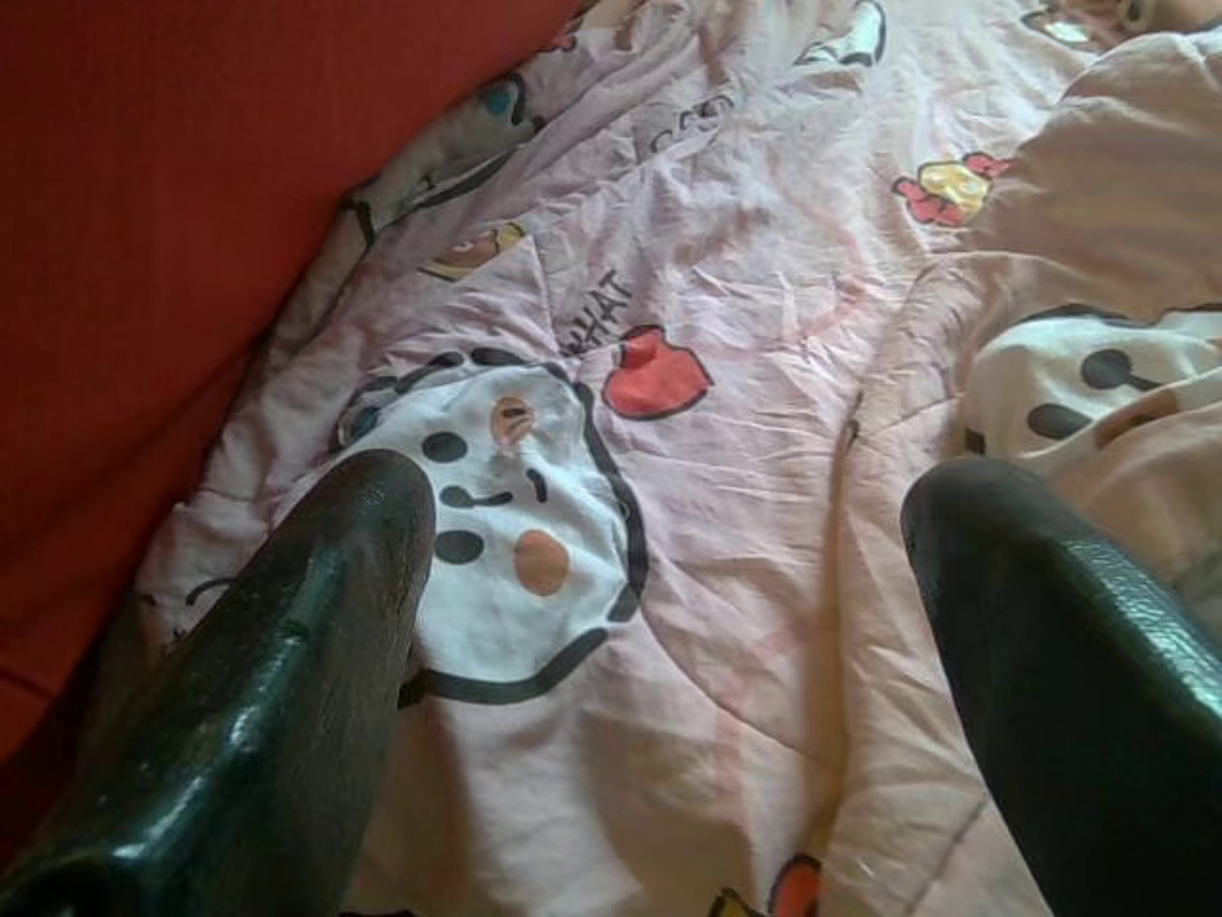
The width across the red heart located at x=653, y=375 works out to 0.05 meters.
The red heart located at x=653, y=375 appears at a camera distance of 0.41 meters.
